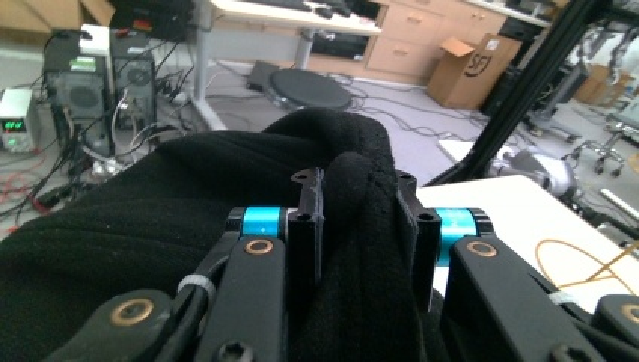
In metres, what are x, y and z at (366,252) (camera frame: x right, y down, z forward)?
(0.012, 0.018, 0.083)

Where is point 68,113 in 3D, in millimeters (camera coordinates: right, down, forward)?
(-871, -231, 1124)

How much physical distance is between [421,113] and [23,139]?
7.975 ft

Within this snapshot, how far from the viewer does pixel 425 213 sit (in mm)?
82

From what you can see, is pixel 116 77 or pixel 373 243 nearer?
pixel 373 243

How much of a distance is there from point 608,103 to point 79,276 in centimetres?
498.9

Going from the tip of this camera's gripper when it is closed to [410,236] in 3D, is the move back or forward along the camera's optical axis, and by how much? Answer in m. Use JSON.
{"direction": "back", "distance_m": 0.034}

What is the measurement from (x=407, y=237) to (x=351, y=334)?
0.026 metres

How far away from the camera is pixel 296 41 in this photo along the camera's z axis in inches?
72.51

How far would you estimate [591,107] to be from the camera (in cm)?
374.2

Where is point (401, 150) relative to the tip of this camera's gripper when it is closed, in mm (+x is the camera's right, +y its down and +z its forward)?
(505, -200, 1948)

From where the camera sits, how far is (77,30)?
1.229 m

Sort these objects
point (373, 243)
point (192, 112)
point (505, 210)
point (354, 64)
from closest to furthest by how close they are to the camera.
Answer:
point (373, 243) < point (505, 210) < point (192, 112) < point (354, 64)

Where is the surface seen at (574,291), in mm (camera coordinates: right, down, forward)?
(366, 160, 466)

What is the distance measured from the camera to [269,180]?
0.538ft

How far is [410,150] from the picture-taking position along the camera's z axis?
2.097 metres

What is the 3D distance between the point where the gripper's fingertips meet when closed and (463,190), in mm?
564

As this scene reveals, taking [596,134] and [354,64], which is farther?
[596,134]

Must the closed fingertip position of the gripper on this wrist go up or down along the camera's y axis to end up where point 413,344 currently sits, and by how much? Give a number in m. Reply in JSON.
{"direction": "down", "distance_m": 0.030}

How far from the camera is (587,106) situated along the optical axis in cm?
375.7

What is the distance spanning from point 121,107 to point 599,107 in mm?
4743

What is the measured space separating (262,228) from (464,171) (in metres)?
1.541

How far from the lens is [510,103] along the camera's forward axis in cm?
129.5

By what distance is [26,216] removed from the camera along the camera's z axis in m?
1.010

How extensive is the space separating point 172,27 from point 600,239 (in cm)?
259.5

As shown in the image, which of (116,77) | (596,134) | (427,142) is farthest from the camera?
(596,134)

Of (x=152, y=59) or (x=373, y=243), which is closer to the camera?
(x=373, y=243)
